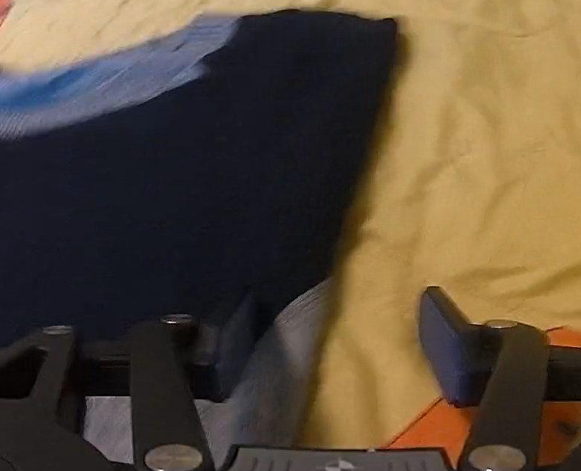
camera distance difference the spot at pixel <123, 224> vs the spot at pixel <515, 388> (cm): 13
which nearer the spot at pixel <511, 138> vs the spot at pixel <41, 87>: spot at pixel <511, 138>
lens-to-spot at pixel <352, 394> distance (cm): 15
